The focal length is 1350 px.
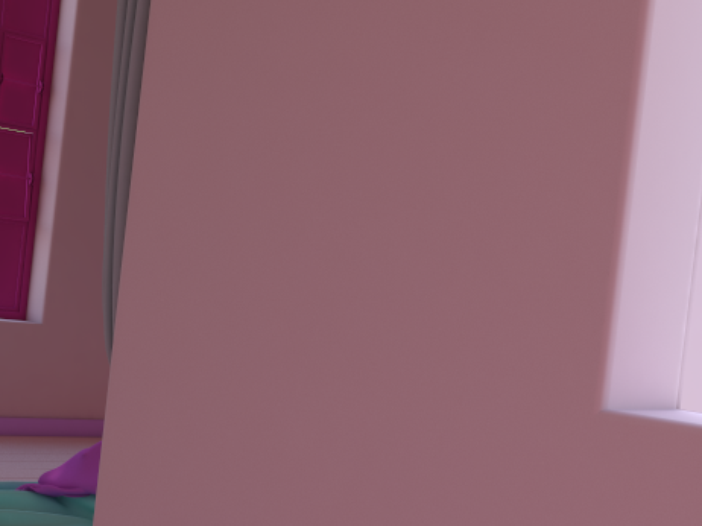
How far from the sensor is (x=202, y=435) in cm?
300

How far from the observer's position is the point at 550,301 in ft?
7.81

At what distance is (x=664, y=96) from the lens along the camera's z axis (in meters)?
2.36

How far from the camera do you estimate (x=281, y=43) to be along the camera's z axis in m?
2.95

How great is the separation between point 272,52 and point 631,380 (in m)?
1.12

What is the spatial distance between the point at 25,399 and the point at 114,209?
515cm

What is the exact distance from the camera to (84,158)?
8.49m

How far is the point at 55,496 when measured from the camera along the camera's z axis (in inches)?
226

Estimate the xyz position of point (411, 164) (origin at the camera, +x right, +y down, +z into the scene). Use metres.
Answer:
(0.12, -0.19, 2.64)

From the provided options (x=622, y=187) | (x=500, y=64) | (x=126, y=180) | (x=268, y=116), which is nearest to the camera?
(x=622, y=187)

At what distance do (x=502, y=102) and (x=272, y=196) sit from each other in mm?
627

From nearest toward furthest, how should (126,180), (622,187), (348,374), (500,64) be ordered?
1. (622,187)
2. (500,64)
3. (348,374)
4. (126,180)

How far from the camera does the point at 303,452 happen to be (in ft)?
9.10

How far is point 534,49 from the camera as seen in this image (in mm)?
2463

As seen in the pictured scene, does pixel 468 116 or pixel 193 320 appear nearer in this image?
pixel 468 116

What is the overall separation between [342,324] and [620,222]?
0.66m

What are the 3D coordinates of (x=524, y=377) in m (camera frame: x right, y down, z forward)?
(0.31, 0.20, 2.40)

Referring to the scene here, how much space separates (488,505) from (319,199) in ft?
2.47

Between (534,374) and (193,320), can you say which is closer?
(534,374)

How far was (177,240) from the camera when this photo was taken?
124 inches

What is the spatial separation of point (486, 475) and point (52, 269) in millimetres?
6302

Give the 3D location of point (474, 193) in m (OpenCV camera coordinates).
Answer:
(0.23, -0.13, 2.52)

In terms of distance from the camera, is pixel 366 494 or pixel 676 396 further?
pixel 366 494
